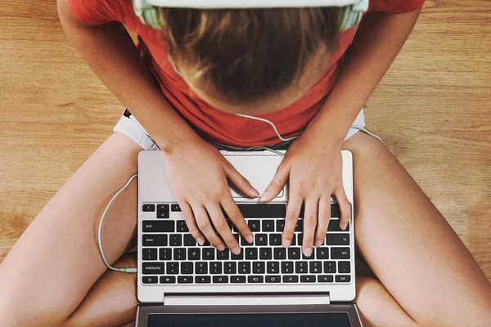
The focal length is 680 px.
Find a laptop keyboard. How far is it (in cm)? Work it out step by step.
Pixel: (252, 259)
Edge pixels: (142, 246), (349, 254)
Size in pixels = sqrt((349 - 142)^2 + (254 - 246)^2) = 207 px
Physical size ≈ 27.3 cm
Depth = focal length * physical size / size in pixels = 680 * 27.3 / 207 = 89.7 cm
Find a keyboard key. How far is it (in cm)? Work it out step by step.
Pixel: (263, 210)
Edge pixels: (239, 209), (286, 211)
Size in pixels = sqrt((286 - 239)^2 + (211 - 209)^2) = 47 px
Physical size ≈ 6.2 cm
Depth = focal length * physical size / size in pixels = 680 * 6.2 / 47 = 89.7 cm
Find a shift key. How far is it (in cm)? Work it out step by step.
Pixel: (159, 226)
Edge pixels: (143, 226), (174, 226)
Size in pixels = 174 - 143 = 31 px
Physical size ≈ 4.1 cm
Depth = focal length * physical size / size in pixels = 680 * 4.1 / 31 = 89.9 cm
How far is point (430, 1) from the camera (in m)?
1.09
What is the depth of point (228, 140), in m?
0.93
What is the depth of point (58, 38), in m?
1.09
